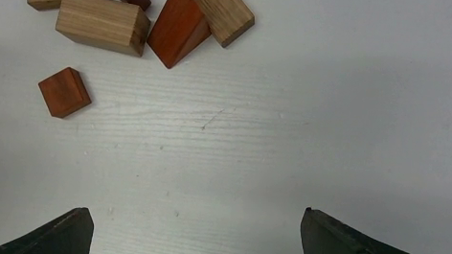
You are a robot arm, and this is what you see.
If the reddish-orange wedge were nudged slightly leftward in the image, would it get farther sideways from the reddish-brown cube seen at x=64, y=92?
No.
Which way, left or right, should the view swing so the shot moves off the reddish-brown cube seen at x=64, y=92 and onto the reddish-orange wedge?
Right.
